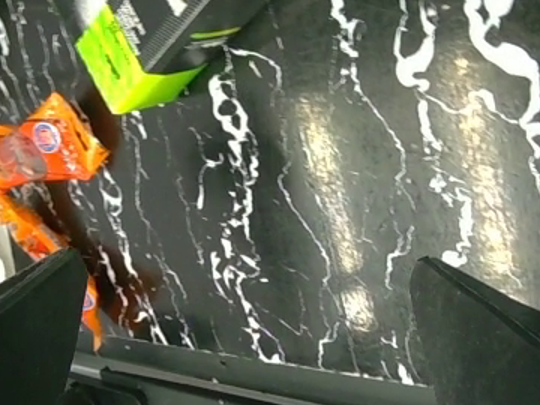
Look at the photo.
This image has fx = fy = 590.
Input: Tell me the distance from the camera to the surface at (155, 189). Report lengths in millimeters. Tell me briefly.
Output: 442 millimeters, roughly.
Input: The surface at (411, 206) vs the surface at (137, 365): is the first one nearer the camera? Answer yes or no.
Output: Yes.
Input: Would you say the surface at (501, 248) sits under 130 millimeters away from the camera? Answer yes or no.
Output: No.
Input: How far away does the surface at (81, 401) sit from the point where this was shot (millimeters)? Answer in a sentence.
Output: Its depth is about 584 millimeters.
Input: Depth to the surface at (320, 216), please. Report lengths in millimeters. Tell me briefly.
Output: About 352 millimeters.
